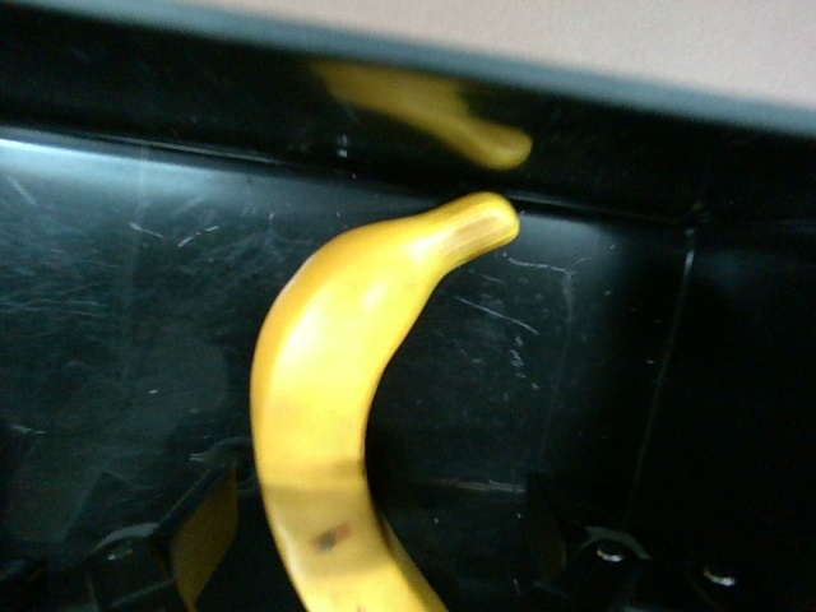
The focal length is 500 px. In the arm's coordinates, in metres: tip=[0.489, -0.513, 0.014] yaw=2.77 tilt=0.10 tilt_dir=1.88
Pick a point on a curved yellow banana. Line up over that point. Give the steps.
Curved yellow banana: at (335, 325)
Going straight down, the gripper lands at: (381, 498)
Error right in the image ~ -0.011 m
Error up in the image ~ 0.063 m
Image right, in the arm's axes = (cos(yaw), sin(yaw)) = (cos(2.77), sin(2.77)) = (-0.932, 0.363)
Image up, in the arm's axes = (-sin(yaw), cos(yaw)) = (-0.363, -0.932)
Move = error right * image right + error up * image up = -0.011 * (-0.932, 0.363) + 0.063 * (-0.363, -0.932) = (-0.013, -0.063) m
New position = tip + move = (0.489, -0.513) + (-0.013, -0.063) = (0.476, -0.576) m
Distance to move = sqrt((-0.013)**2 + (-0.063)**2) = 0.064 m
Lined up before moving (within 0.02 m)? 0.064 >= 0.02, so no
